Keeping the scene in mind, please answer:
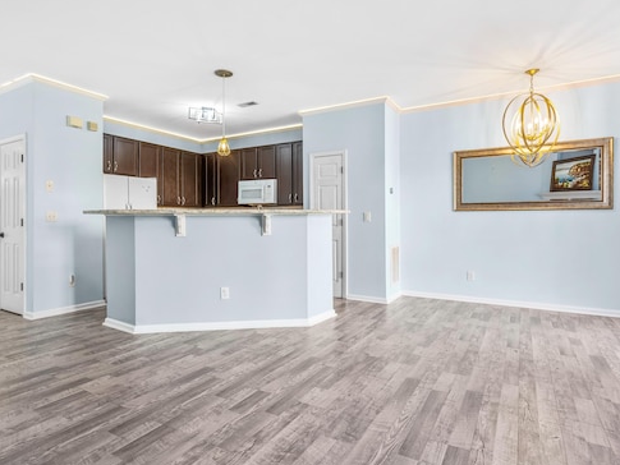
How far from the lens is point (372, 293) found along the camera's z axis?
5382mm

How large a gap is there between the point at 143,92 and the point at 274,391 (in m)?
3.95

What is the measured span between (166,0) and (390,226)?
146 inches

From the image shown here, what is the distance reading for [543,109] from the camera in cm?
498

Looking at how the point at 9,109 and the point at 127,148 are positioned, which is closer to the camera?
the point at 9,109

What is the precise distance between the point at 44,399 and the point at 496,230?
199 inches

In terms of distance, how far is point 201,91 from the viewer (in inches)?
188

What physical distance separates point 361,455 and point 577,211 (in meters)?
4.30

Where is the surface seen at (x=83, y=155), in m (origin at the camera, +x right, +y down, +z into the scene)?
(-2.74, -0.93, 4.70)

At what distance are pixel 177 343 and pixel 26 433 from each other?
5.05ft

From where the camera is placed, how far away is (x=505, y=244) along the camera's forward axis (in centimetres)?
523

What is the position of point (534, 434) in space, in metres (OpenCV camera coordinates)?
(1.14, 1.03, 2.13)

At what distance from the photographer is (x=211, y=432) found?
6.69 ft

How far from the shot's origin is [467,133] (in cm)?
540

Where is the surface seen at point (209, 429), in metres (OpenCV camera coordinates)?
(-0.53, 1.03, 2.06)

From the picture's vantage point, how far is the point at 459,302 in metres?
5.40

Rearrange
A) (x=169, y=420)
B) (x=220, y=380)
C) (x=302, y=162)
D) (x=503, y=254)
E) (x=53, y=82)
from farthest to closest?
(x=302, y=162), (x=503, y=254), (x=53, y=82), (x=220, y=380), (x=169, y=420)

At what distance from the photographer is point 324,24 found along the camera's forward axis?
327cm

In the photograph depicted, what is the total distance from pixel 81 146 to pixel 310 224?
2940mm

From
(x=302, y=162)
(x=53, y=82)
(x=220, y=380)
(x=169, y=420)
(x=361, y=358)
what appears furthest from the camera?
(x=302, y=162)

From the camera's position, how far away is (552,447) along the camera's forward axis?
2.01 metres

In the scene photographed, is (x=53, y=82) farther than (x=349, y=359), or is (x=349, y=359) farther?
(x=53, y=82)
